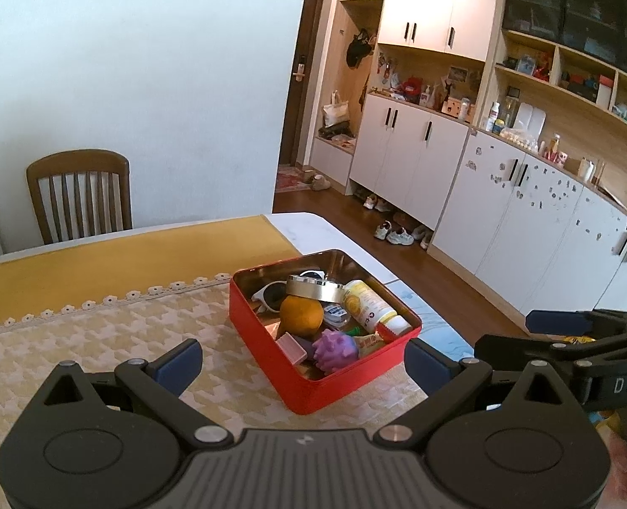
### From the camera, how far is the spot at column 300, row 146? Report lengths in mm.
3145mm

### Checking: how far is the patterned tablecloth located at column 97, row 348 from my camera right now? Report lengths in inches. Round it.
12in

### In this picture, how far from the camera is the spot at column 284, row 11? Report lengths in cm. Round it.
99cm

